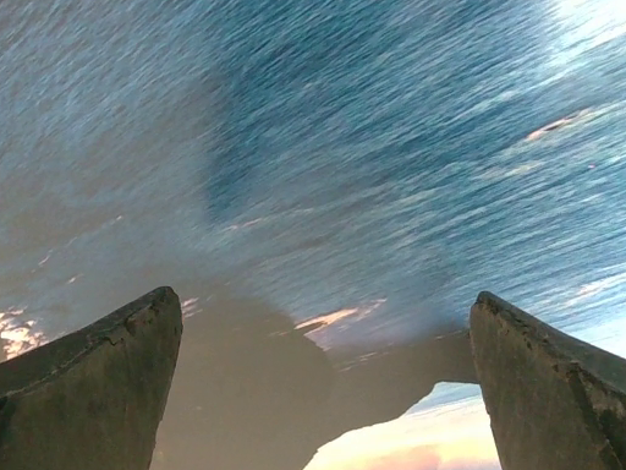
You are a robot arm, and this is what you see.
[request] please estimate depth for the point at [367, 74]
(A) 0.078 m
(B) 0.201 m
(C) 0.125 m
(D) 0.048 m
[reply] C
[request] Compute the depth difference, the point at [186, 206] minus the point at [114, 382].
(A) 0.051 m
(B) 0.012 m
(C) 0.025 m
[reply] A
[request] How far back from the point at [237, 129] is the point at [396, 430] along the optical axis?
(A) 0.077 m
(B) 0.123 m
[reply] A
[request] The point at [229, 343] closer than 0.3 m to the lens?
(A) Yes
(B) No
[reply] A
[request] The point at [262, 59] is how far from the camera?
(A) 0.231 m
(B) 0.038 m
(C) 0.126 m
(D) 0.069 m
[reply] C
